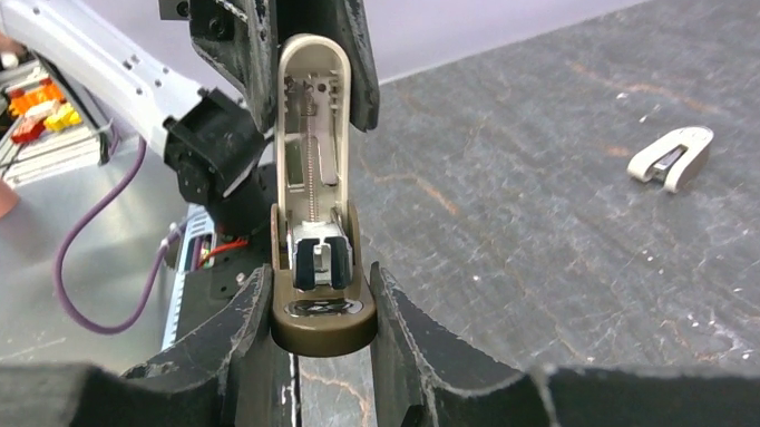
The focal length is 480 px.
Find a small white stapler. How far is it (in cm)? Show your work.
Position in the image: (669, 161)
Endpoints: (659, 139), (692, 178)
Size in pixels = sqrt((692 - 659)^2 + (178 - 139)^2) = 51 px
Actual size ≈ 4.3 cm
Distance from the camera = focal length * actual size / size in pixels = 480 * 4.3 / 51 = 40.5 cm
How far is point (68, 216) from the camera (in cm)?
66.1
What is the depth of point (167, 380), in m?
0.065
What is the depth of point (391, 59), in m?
0.745
